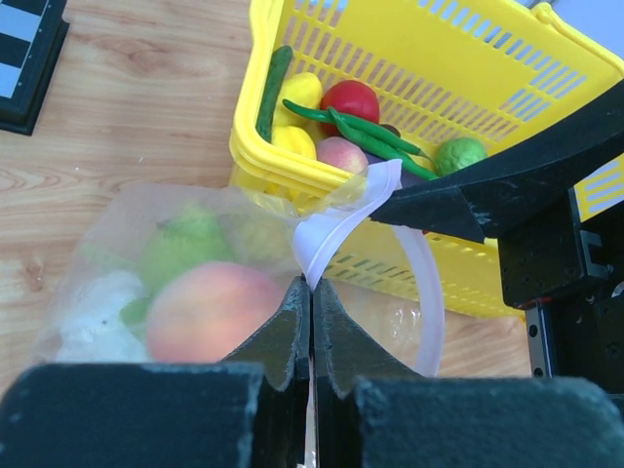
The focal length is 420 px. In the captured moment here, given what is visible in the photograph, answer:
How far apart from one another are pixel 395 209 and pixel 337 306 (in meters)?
0.09

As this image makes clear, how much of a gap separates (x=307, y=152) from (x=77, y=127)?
0.815ft

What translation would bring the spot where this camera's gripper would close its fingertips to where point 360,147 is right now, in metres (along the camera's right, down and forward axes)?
(0.060, -0.127, 0.379)

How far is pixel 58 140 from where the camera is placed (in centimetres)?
43.8

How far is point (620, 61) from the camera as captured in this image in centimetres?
50.2

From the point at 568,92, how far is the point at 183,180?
1.639 ft

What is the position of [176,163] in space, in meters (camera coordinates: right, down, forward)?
(-0.154, -0.081, 0.483)

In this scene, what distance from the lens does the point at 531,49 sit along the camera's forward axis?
495 mm

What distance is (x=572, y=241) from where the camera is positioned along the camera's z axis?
17.3 centimetres

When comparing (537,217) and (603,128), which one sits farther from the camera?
(537,217)

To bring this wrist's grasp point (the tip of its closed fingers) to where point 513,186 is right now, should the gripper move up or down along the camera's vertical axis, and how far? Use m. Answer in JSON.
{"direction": "up", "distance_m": 0.039}

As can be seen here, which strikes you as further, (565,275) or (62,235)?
(62,235)

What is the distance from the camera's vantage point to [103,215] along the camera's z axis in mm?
421

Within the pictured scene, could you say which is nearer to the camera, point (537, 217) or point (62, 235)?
point (537, 217)

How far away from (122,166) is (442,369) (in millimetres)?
448

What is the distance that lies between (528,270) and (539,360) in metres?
0.04

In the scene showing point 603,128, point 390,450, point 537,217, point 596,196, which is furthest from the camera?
point 596,196

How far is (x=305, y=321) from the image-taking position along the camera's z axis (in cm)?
10.6

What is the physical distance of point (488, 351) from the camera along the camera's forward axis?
570 mm

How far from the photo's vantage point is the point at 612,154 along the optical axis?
15.4 centimetres

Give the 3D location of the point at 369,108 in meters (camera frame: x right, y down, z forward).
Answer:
(0.072, -0.158, 0.533)

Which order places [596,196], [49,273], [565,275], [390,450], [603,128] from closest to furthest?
[390,450] → [603,128] → [565,275] → [49,273] → [596,196]

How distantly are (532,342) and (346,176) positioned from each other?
0.14 meters

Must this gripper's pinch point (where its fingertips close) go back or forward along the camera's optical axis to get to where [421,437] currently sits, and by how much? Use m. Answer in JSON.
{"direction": "back", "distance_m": 0.118}

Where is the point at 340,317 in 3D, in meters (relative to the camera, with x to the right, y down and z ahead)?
(0.007, 0.021, 0.106)

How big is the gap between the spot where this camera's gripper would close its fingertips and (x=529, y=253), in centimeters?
11.3

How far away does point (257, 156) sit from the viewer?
0.798ft
